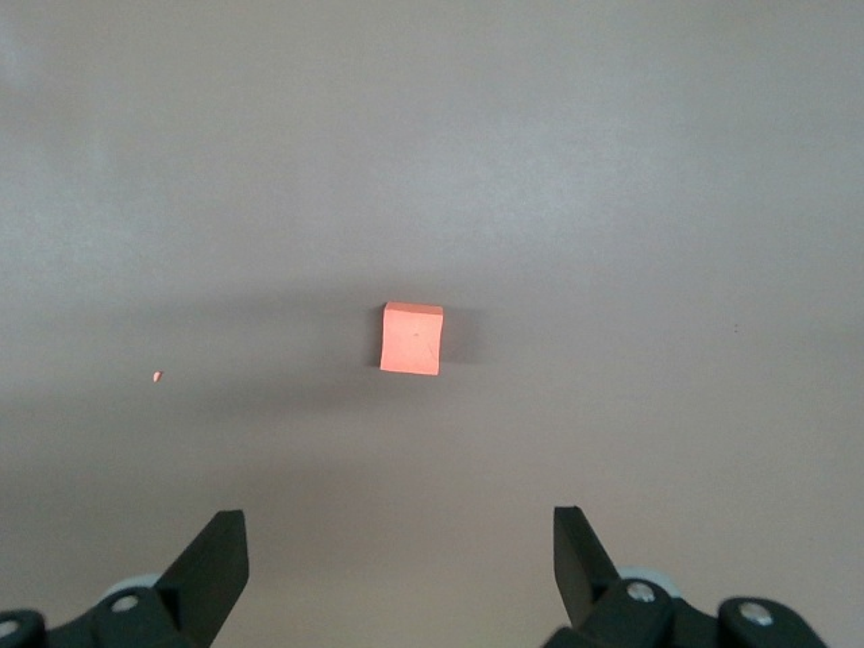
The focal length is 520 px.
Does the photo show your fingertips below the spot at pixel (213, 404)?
yes
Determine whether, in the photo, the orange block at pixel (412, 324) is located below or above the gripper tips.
above
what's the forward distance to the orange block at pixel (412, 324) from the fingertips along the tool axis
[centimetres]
36.1 centimetres
